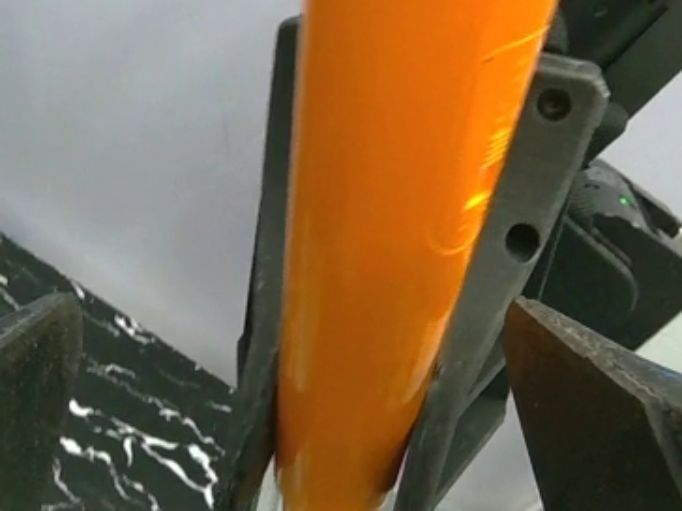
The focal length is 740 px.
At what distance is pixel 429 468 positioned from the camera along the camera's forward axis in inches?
6.10

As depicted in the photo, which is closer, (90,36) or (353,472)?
(353,472)

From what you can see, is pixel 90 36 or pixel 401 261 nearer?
pixel 401 261

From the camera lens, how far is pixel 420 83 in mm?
94

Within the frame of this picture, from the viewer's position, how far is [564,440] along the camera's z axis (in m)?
0.12

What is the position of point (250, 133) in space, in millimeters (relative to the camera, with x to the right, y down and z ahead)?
(-73, -97, 578)

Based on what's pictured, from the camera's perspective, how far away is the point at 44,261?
624mm

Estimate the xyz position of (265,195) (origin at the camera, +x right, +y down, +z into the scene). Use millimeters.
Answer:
(-19, -15, 182)

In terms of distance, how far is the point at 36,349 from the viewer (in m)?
0.12

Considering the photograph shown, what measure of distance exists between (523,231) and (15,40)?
1.674 ft

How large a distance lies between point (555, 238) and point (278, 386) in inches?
3.11

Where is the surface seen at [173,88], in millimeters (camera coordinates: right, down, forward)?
(-132, -131, 565)

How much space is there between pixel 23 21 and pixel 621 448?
56.8 centimetres

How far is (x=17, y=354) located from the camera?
0.370 feet

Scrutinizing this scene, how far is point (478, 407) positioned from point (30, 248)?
0.53 m

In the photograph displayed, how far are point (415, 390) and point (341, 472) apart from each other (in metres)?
0.03

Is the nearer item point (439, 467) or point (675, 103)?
point (439, 467)

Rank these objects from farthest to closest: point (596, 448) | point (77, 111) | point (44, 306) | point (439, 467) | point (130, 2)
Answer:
point (77, 111), point (130, 2), point (439, 467), point (44, 306), point (596, 448)

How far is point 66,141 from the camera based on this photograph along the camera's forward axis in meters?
0.59

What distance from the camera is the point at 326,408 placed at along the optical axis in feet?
0.48

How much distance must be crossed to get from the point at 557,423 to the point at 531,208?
64 millimetres

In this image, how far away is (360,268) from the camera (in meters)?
0.12

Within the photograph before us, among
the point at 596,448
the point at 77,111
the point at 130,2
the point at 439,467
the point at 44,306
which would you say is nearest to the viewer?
the point at 596,448
